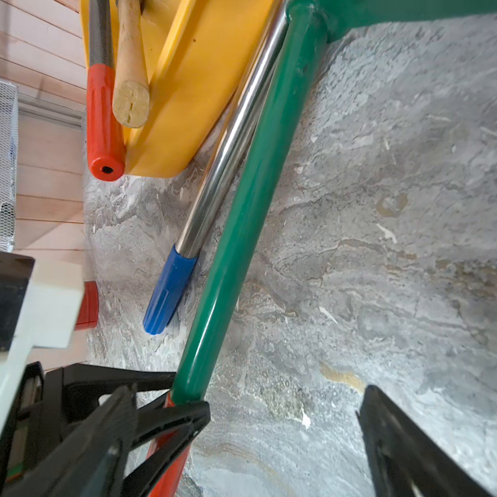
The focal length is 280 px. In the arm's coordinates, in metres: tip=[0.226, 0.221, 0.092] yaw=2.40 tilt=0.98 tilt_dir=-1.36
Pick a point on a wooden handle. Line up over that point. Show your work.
Wooden handle: pixel (129, 64)
Where the gripper would land: (371, 351)
Gap right in the image ≈ -0.115 m
Gap up in the image ≈ 0.164 m
Image right, in the arm's axes = (cos(yaw), sin(yaw)) = (cos(2.40), sin(2.40)) = (-0.737, 0.675)
Image up, in the arm's axes = (-sin(yaw), cos(yaw)) = (-0.675, -0.737)
Move = gap right · image right + gap up · image up = -0.115 · (-0.737, 0.675) + 0.164 · (-0.675, -0.737) = (-0.026, -0.198) m
New position = tip + move = (0.226, 0.221) + (-0.026, -0.198) = (0.200, 0.023) m
Length of the move = √((-0.026)² + (-0.198)²) = 0.200 m
Already lined up (within 0.02 m)? 0.200 ≥ 0.02, so no
